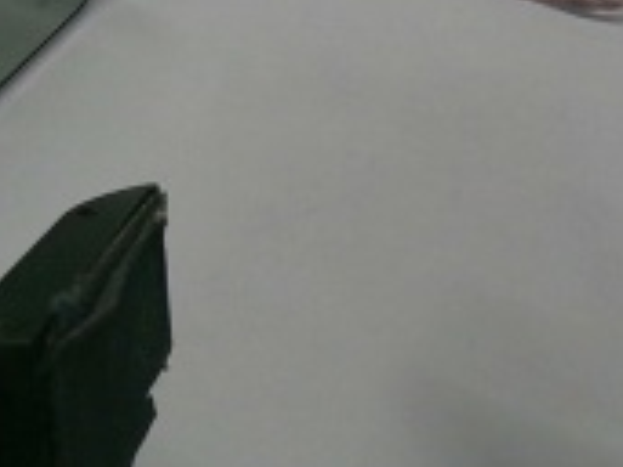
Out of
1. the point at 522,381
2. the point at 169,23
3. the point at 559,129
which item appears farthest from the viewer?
the point at 169,23

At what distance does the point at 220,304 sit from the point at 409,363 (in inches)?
1.57

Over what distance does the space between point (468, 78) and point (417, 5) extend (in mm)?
28

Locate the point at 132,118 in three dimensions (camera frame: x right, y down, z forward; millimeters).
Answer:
(-42, -27, 190)

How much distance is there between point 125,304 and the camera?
0.260 feet

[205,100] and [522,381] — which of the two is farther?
[205,100]

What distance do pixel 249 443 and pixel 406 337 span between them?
0.115 feet

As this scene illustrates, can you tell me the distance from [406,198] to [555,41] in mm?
58

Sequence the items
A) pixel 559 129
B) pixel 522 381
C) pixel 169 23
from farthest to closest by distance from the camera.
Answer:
1. pixel 169 23
2. pixel 559 129
3. pixel 522 381

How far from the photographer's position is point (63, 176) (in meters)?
0.183

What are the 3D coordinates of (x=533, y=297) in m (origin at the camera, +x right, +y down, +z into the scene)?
(0.044, 0.012, 0.154)

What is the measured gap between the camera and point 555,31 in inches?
7.43

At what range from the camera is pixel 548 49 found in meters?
0.186

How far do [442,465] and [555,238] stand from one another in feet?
0.170

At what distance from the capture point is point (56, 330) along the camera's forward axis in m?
0.068

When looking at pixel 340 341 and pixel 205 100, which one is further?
pixel 205 100

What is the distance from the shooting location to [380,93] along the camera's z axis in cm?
18.5

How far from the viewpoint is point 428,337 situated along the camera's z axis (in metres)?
0.153

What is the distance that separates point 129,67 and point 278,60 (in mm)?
38

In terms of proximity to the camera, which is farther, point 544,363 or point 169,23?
point 169,23

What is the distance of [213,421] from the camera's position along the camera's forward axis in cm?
15.0

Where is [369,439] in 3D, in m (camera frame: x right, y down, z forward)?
(0.011, 0.037, 0.145)

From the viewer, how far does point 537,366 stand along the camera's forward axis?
147mm
